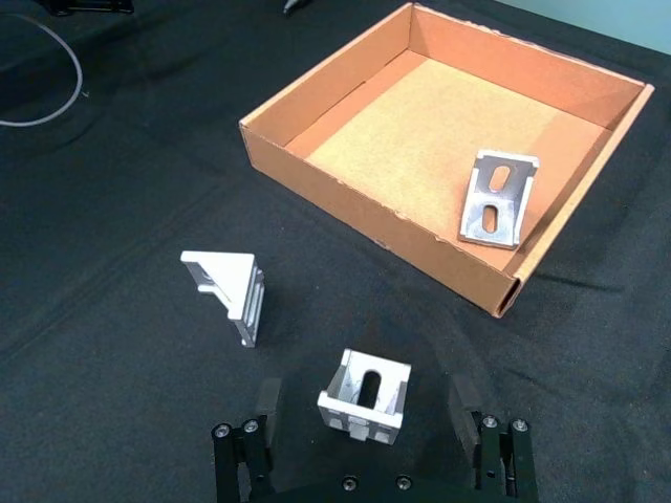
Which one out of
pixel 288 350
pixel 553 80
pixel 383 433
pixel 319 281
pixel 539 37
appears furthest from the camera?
pixel 539 37

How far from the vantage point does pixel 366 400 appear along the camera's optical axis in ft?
0.683

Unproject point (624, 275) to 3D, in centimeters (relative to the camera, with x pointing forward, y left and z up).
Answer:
(24.4, -17.3, -1.4)

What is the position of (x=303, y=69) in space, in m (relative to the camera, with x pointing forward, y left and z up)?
(0.375, 0.028, 0.167)

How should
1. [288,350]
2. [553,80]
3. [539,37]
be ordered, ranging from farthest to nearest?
1. [539,37]
2. [553,80]
3. [288,350]

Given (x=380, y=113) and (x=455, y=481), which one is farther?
(x=380, y=113)

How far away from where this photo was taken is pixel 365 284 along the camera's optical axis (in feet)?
0.808

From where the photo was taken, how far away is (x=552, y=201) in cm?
27.5

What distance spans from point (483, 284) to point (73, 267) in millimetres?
249

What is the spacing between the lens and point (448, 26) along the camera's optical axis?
0.344m

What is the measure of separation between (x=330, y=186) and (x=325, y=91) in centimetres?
11.0

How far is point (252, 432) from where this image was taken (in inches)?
5.28

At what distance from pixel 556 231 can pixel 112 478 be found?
9.82 inches

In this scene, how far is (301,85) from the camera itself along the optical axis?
0.970ft

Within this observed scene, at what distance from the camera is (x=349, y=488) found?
10.2 centimetres

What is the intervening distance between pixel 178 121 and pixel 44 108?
125mm

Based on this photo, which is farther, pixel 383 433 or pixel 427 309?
pixel 427 309

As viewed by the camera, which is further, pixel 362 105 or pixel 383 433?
pixel 362 105

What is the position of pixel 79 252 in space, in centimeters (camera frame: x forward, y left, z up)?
(26.8, 16.7, 0.0)

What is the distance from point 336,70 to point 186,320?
8.49 inches

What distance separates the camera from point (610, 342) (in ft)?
0.727

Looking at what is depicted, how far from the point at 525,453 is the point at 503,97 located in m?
0.297

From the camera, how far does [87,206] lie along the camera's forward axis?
0.289m
